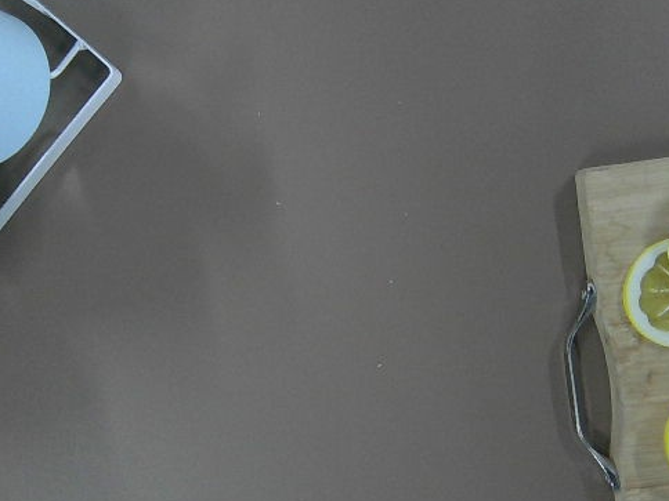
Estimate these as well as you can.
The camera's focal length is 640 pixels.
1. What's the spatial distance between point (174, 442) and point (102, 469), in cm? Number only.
4.7
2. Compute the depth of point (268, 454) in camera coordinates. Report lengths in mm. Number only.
375
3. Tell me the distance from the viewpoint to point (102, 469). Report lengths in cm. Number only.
37.9
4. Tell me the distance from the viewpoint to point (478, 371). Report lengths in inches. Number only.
14.5
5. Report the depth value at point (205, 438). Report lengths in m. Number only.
0.376
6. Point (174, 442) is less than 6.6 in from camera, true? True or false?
false
